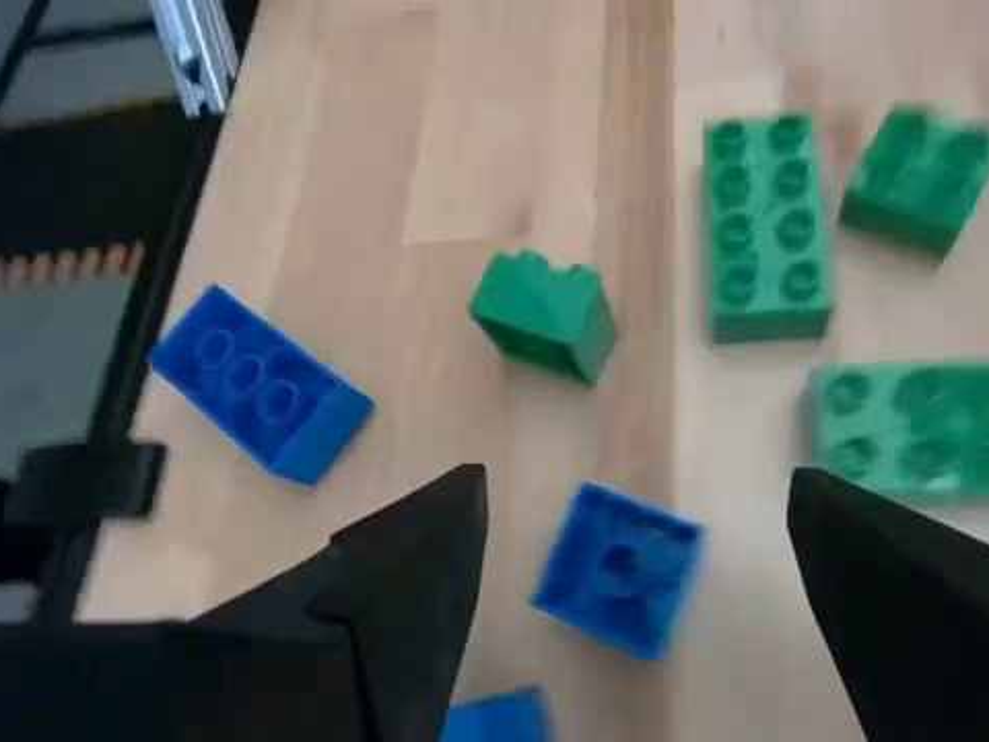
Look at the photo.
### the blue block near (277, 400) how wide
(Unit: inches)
1.2

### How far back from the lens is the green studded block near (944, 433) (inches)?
6.0

